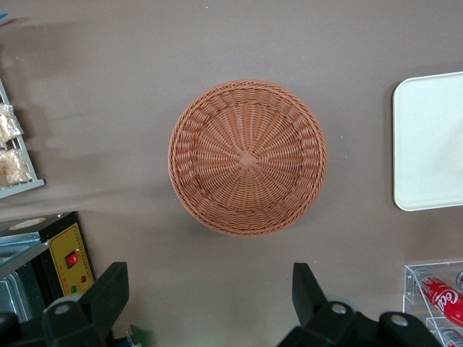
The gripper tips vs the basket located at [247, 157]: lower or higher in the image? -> lower
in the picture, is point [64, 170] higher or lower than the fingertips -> higher
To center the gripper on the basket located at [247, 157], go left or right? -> right
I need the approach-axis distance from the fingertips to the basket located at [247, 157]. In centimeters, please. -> 40.3
